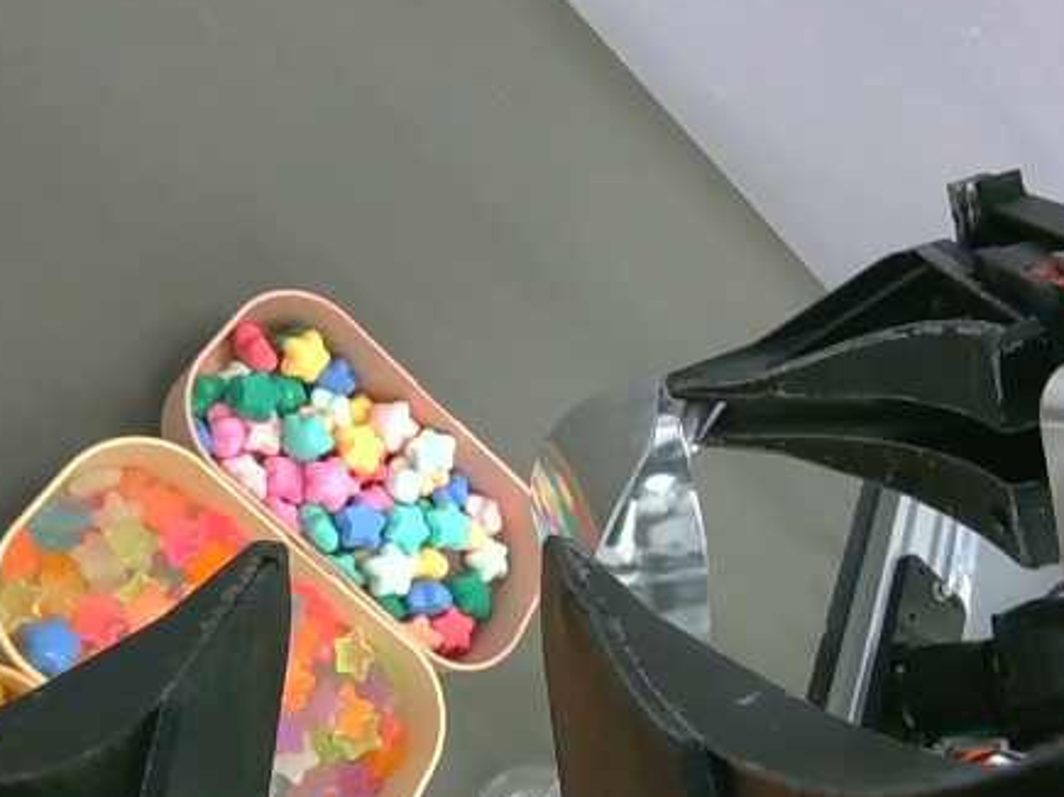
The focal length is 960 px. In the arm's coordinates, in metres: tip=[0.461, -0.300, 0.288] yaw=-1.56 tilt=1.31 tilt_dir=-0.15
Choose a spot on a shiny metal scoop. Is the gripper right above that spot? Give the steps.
Shiny metal scoop: at (615, 487)
Going straight down, the gripper lands at: (69, 721)
Error right in the image ≈ 0.077 m
Error up in the image ≈ 0.038 m
Image right, in the arm's axes = (cos(yaw), sin(yaw)) = (cos(-1.56), sin(-1.56)) = (0.011, -1.000)
Image up, in the arm's axes = (-sin(yaw), cos(yaw)) = (1.000, 0.011)
Move = error right · image right + error up · image up = 0.077 · (0.011, -1.000) + 0.038 · (1.000, 0.011) = (0.039, -0.077) m
New position = tip + move = (0.461, -0.300) + (0.039, -0.077) = (0.500, -0.377) m
Length of the move = √(0.039² + (-0.077)²) = 0.086 m
Lined up (within 0.02 m)? 0.086 ≥ 0.02, so no
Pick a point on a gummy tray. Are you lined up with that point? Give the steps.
Gummy tray: at (277, 309)
Going straight down, the gripper lands at: (69, 721)
Error right in the image ≈ 0.060 m
Error up in the image ≈ 0.179 m
Image right, in the arm's axes = (cos(yaw), sin(yaw)) = (cos(-1.56), sin(-1.56)) = (0.011, -1.000)
Image up, in the arm's axes = (-sin(yaw), cos(yaw)) = (1.000, 0.011)
Move = error right · image right + error up · image up = 0.060 · (0.011, -1.000) + 0.179 · (1.000, 0.011) = (0.180, -0.058) m
New position = tip + move = (0.461, -0.300) + (0.180, -0.058) = (0.641, -0.358) m
Length of the move = √(0.180² + (-0.058)²) = 0.189 m
Lined up (within 0.02 m)? 0.189 ≥ 0.02, so no
